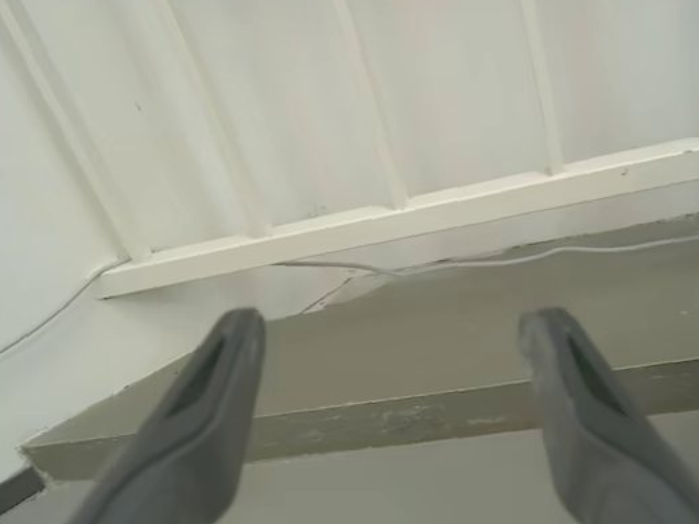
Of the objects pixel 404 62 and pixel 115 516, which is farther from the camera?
pixel 404 62

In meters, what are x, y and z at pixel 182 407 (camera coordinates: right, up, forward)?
(-0.022, -0.020, 0.090)

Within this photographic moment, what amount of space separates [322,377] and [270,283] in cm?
26.6

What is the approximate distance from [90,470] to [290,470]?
0.320m

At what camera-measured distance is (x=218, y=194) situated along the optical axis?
1.025 m

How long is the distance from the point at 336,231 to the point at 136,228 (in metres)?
0.295

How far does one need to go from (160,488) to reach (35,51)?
855 millimetres

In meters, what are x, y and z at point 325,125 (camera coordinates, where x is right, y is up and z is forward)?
(-0.034, 0.203, 0.990)

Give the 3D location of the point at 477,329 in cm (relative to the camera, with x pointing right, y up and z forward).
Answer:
(17.1, -8.9, 86.9)

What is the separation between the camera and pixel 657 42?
2.696 ft

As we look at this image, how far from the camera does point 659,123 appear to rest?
0.863m

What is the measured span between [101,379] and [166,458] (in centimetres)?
100.0

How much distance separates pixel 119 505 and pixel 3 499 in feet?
3.473

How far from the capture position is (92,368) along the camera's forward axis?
993 millimetres

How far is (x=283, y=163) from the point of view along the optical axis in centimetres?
102.6

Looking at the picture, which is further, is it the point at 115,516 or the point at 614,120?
the point at 614,120

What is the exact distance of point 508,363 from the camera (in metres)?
0.783

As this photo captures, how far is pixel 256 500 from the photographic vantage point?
81.6 cm

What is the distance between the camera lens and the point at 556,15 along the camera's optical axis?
0.829 meters

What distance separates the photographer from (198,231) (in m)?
1.022
